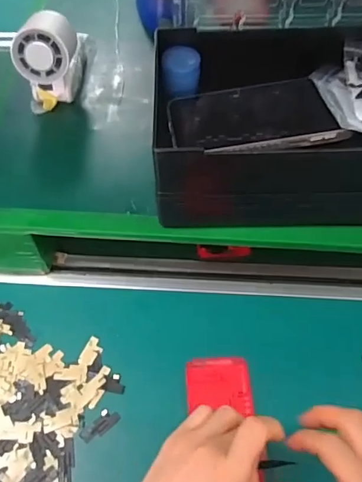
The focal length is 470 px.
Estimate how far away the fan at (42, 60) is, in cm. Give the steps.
Endpoints: (40, 10), (40, 110)
Physical span ≈ 11.2 cm
Apparent span = 110 - 10 = 100 px
Depth = focal length · physical span / apparent span = 470 · 11.2 / 100 = 52.6 cm
